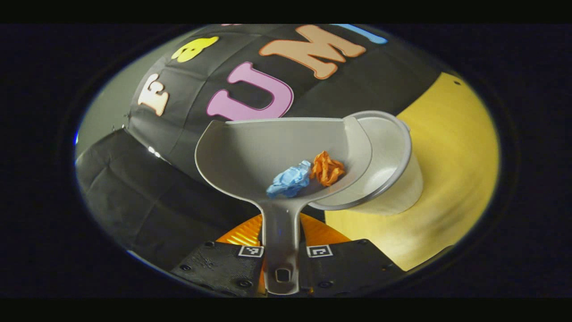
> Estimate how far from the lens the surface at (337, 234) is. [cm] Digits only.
9
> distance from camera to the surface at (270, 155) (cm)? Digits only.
15
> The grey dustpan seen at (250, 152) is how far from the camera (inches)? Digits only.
6
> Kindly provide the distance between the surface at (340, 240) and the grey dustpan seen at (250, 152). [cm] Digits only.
13
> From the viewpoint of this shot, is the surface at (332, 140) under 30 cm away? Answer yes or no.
Yes
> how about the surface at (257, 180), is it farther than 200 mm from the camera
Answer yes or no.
No
